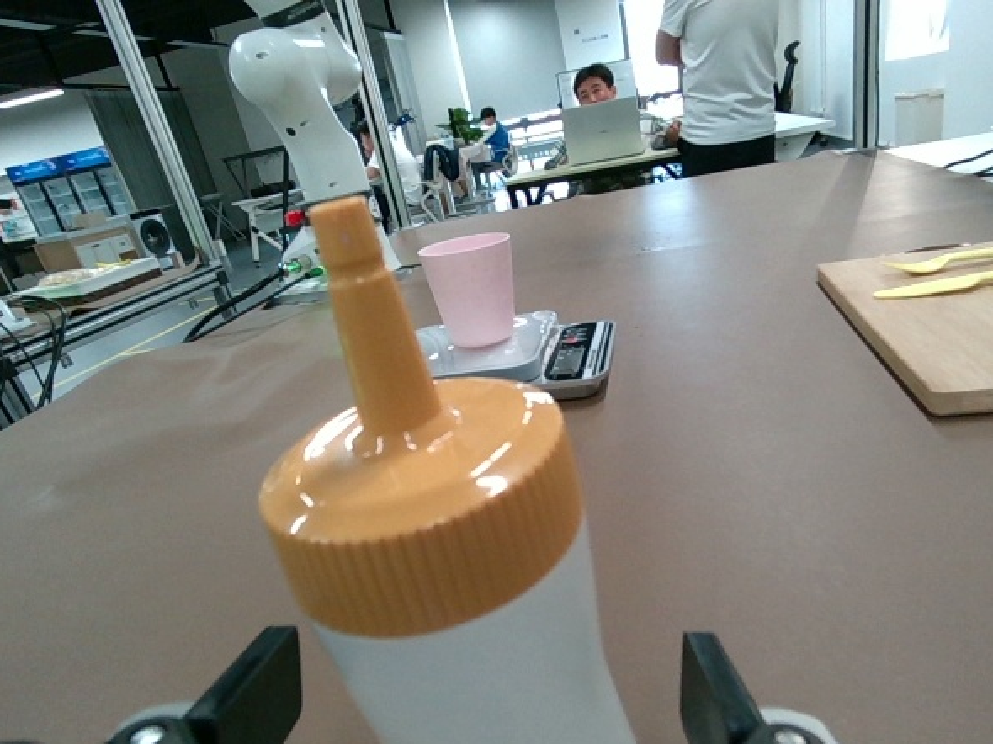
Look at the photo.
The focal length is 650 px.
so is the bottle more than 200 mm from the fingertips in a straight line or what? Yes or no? no
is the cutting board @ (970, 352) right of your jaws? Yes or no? yes
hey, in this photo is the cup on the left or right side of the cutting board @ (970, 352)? left
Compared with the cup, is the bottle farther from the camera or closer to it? closer
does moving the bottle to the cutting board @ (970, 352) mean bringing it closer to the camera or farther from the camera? farther
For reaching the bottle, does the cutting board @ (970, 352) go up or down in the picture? down
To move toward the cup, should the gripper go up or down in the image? up
